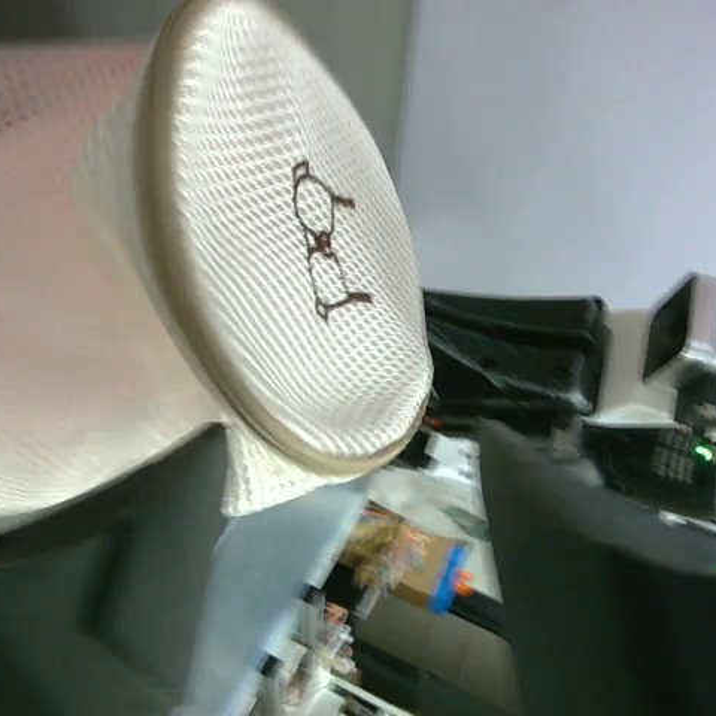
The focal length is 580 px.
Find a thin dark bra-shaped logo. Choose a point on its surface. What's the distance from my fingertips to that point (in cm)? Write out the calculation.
Where the fingertips would meet: pixel (349, 434), depth ~ 14.9 cm
Thin dark bra-shaped logo: pixel (313, 197), depth ~ 19.7 cm
Ahead = object depth - fingertip depth = 19.7 - 14.9 = 4.8 cm
Right of the fingertips ~ -1.2 cm
Down from the fingertips ~ -7.4 cm
Total distance = sqrt(ahead**2 + right**2 + down**2) = sqrt(4.8**2 + (-1.2)**2 + (-7.4)**2) = 8.9 cm
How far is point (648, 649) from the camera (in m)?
0.062
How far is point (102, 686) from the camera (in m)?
0.077
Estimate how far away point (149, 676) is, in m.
0.092
